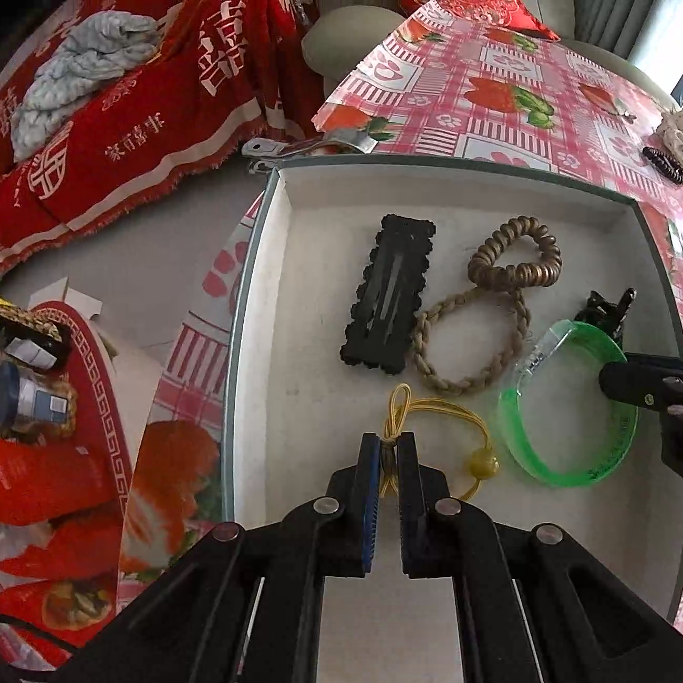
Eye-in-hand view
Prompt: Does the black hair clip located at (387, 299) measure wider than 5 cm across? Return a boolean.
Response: False

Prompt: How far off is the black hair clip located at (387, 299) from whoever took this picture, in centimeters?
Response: 14.0 cm.

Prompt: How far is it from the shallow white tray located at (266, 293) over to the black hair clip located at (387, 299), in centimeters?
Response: 5.4 cm.

